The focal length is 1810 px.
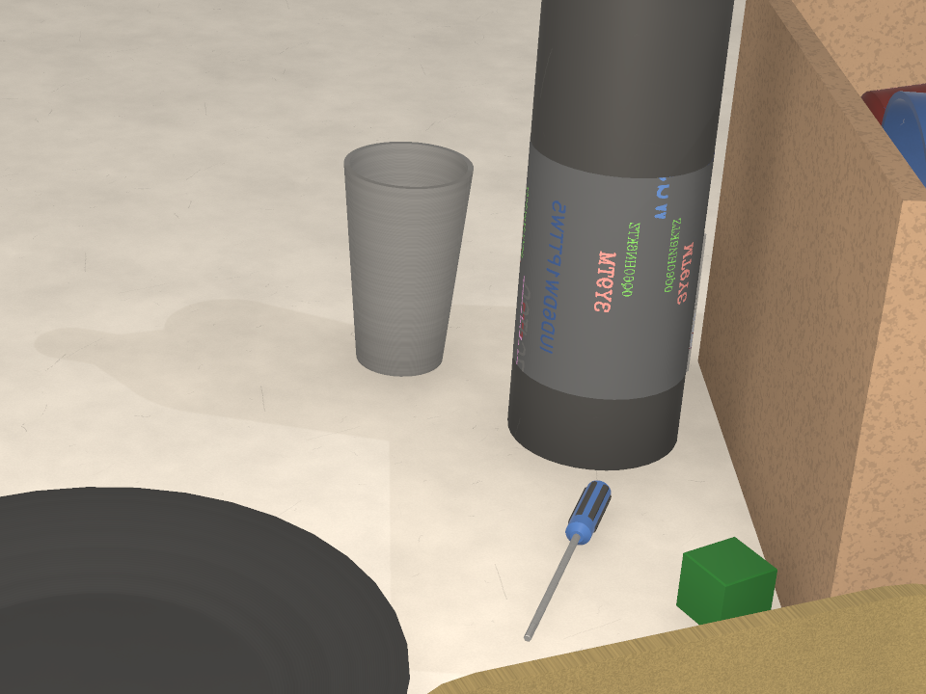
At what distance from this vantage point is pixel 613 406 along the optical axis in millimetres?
880

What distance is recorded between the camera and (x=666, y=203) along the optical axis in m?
0.836

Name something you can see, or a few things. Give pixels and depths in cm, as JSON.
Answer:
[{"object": "cube", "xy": [724, 582], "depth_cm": 76.2}, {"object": "cup", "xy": [404, 251], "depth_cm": 93.1}]

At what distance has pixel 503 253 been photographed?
1.127m

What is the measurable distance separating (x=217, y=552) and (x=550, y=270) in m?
0.208

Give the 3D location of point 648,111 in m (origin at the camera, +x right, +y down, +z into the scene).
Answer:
(0.083, -0.106, 0.812)

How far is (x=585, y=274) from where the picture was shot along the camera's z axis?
33.50 inches

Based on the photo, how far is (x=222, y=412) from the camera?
92.6 centimetres

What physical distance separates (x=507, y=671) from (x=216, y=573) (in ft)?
0.666

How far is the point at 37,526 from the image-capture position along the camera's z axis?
31.11 inches

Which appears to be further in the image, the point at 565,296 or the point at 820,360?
the point at 565,296

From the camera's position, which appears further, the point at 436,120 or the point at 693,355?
the point at 436,120

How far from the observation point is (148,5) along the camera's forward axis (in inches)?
61.01

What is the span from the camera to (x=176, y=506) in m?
0.803

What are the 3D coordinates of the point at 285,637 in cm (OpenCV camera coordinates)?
(-7.3, 11.9, 74.4)

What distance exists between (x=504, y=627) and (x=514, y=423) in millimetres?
165

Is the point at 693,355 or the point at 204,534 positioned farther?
the point at 693,355

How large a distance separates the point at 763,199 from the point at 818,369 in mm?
137
